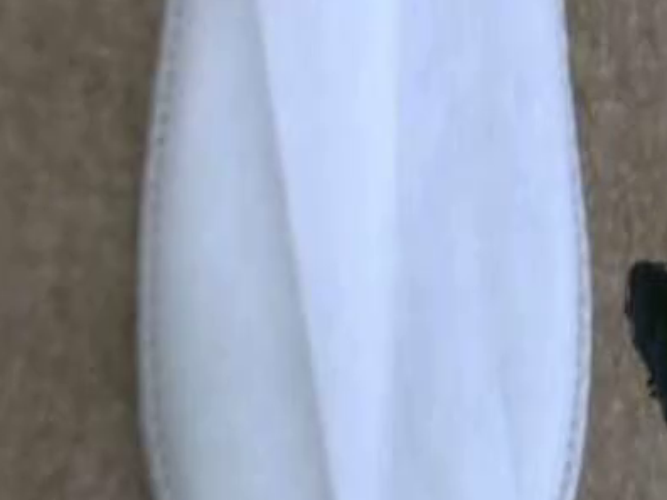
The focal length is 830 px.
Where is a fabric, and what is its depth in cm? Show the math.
Location: (368, 327)
Edges: (149, 209), (580, 209)
Size in the image = 580 - 149 = 431 px
True size: about 10.3 cm
Depth = focal length * true size / size in the image = 830 * 10.3 / 431 = 19.8 cm
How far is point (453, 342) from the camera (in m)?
0.19
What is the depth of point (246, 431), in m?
0.18
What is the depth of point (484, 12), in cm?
19.5
